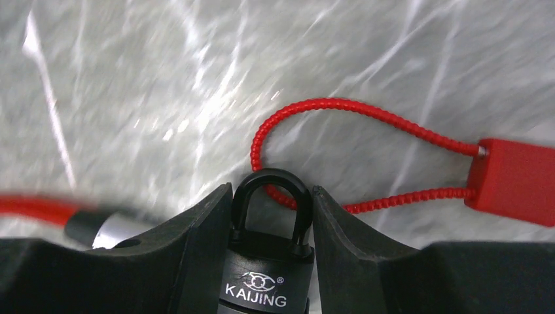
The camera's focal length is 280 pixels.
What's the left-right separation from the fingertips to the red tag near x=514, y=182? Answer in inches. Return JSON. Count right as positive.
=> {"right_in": 4.4}
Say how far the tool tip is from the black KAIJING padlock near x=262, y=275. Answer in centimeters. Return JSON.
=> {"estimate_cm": 4.2}
